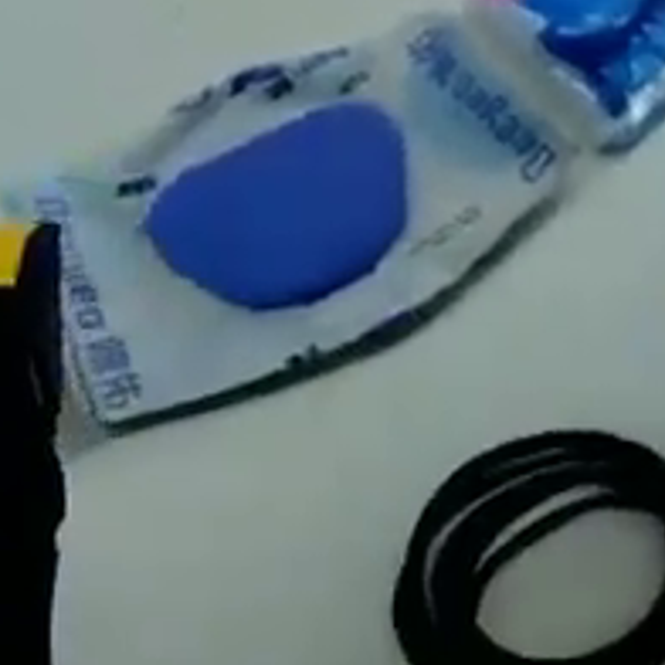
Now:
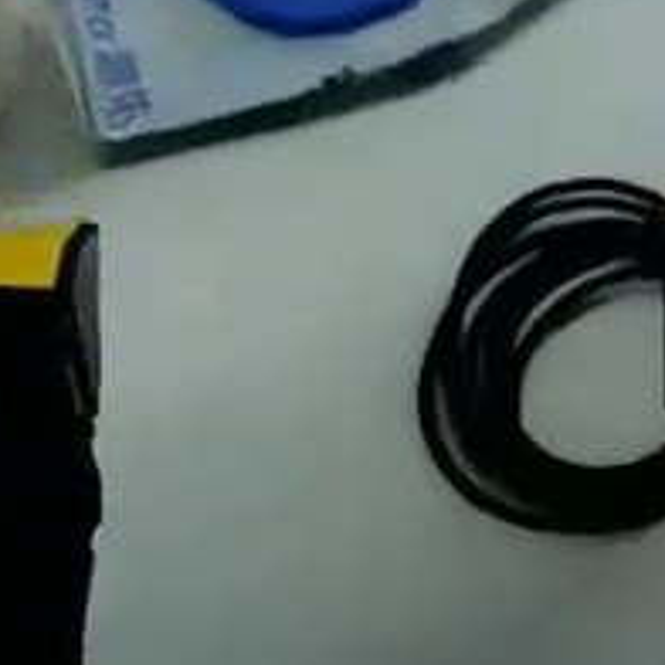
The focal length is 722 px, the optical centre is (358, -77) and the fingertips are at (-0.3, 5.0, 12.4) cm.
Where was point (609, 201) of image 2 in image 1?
[563, 457]
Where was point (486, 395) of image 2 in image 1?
[451, 619]
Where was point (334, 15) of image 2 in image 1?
[300, 285]
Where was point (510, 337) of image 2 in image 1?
[473, 562]
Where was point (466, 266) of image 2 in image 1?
[423, 520]
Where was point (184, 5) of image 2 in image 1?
[162, 285]
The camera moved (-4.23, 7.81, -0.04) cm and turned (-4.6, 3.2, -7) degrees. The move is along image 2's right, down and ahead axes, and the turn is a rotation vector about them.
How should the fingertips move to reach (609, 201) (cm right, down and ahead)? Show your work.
Match in image 1: (563, 457)
Lens distortion: too large to triangulate
Depth ≈ 20.3 cm
Right of the camera ≈ 7.8 cm
Down from the camera ≈ 8.7 cm
Offset = (right, down, depth) − fingertips = (7.8, 8.7, 20.3) − (-0.3, 5.0, 12.4) = (8.1, 3.7, 7.9) cm
Is that point where the fingertips would close? no
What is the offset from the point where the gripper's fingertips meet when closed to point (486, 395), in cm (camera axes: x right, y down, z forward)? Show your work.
Match in image 1: (451, 619)
Lens distortion: too large to triangulate
Depth ≈ 16.2 cm
Right of the camera ≈ 3.5 cm
Down from the camera ≈ 12.7 cm
Offset = (right, down, depth) − fingertips = (3.5, 12.7, 16.2) − (-0.3, 5.0, 12.4) = (3.8, 7.7, 3.8) cm
Is that point where the fingertips would close? no
